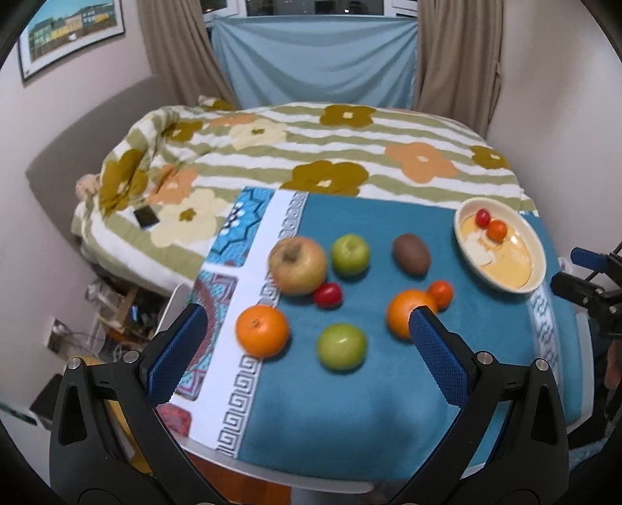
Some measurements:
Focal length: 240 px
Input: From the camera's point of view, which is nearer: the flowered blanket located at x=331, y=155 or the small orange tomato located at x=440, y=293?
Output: The small orange tomato.
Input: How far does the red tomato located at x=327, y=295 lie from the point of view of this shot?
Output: 10.9 in.
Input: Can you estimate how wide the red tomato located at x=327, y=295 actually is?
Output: 1.4 in.
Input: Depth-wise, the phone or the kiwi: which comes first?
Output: The kiwi.
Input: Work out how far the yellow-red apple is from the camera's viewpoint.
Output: 10.5 in.
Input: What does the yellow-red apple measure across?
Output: 2.7 in.
